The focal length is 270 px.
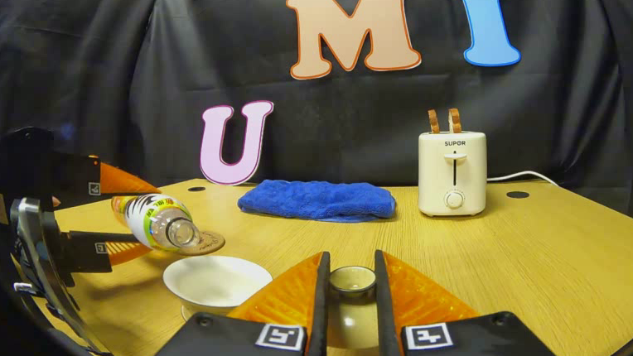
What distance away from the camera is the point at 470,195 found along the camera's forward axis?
1.375ft

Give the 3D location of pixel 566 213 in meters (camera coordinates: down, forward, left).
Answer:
(0.101, 0.325, -0.448)

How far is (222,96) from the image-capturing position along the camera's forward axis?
89.8 centimetres

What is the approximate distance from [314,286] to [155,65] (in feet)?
4.069

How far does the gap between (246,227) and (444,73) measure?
65.5cm

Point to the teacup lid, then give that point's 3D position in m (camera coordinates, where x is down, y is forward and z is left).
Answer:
[352,307], at (0.073, 0.116, -0.015)

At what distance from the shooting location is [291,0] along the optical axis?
0.702 metres

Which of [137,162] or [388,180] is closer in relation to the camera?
[388,180]

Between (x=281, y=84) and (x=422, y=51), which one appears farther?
(x=281, y=84)

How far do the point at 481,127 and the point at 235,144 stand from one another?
0.803 m

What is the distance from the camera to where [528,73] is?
1.601 ft

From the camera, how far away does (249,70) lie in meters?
0.833

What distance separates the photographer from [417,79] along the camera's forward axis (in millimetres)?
648

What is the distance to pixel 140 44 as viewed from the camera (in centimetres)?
89.3

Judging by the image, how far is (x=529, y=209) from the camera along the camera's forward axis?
39.5 centimetres

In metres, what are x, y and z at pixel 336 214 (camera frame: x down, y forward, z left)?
(0.081, 0.522, -0.039)

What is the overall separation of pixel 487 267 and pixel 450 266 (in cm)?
4.8

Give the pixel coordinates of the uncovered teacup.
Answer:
[216,280]

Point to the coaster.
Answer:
(206, 242)

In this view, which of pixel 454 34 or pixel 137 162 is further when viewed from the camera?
pixel 137 162
